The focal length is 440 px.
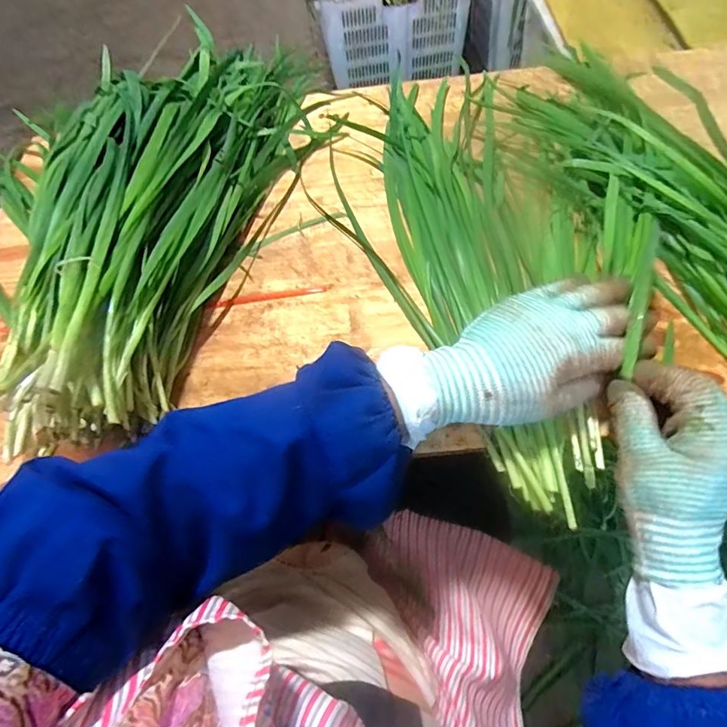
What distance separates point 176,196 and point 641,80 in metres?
0.518

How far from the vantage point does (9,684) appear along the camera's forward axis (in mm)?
162

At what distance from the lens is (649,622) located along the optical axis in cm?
25.8

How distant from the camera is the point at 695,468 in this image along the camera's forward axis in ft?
0.797

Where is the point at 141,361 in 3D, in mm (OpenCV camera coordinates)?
(-168, -1, 338)

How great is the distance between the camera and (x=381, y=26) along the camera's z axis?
129.4 cm

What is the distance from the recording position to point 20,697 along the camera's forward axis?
163 mm

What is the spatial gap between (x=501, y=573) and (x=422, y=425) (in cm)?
24.2

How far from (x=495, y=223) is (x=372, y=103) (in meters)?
0.240

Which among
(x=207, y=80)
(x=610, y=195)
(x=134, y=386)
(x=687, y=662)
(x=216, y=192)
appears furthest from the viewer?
(x=207, y=80)

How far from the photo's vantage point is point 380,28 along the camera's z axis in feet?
4.253

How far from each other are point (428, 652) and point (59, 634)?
0.298 metres

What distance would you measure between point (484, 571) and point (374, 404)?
26.6 centimetres

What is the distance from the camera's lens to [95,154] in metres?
0.383

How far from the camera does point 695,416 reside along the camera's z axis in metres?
0.247

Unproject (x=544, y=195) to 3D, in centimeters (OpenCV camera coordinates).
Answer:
(17.3, -15.9, 41.6)

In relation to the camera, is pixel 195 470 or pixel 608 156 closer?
pixel 195 470

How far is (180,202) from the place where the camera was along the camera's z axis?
0.392 m

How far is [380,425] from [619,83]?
44.9cm

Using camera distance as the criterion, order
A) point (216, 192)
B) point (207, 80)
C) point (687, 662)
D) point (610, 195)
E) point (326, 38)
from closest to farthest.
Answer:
point (687, 662) < point (610, 195) < point (216, 192) < point (207, 80) < point (326, 38)

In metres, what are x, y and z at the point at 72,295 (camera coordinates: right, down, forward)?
(-0.194, -0.045, 0.301)

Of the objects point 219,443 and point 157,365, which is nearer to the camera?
point 219,443
